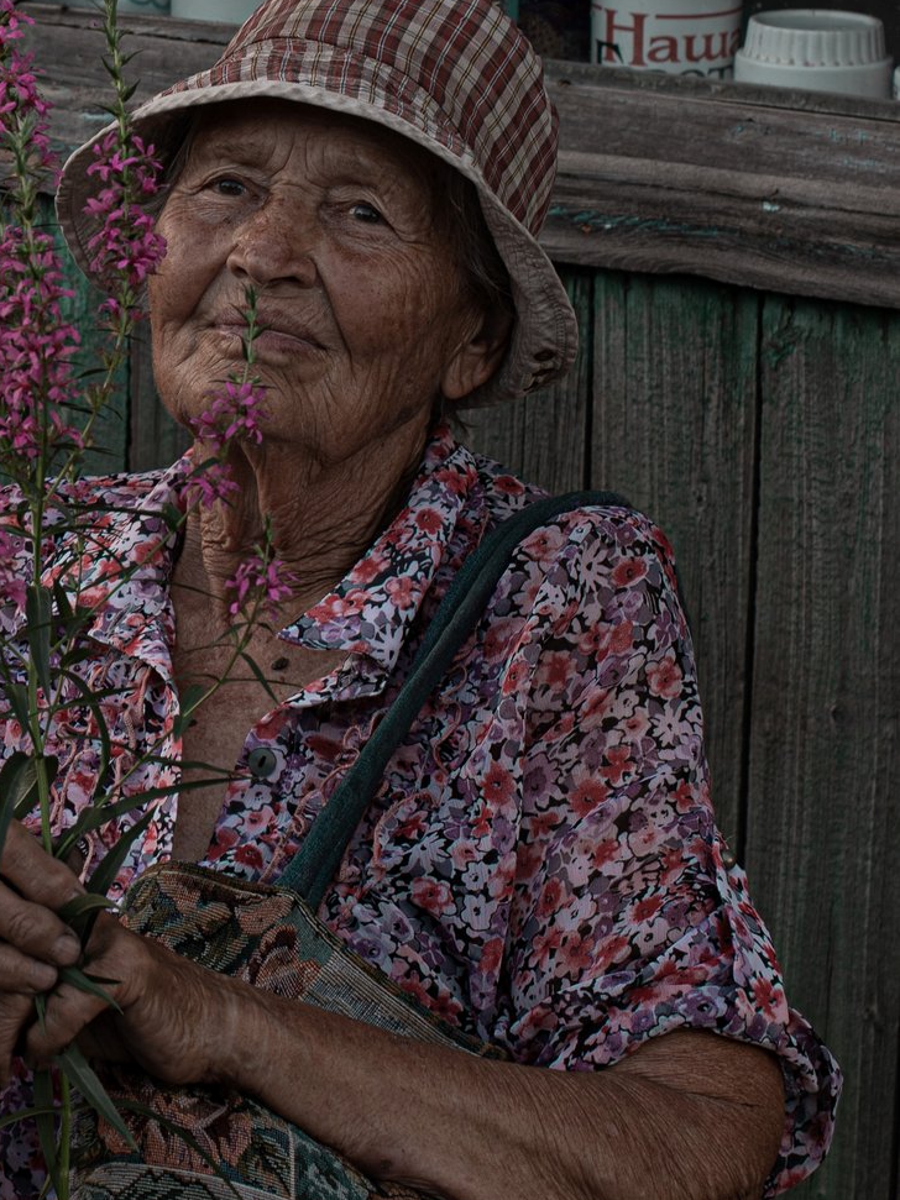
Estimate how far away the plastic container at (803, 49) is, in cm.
256.6
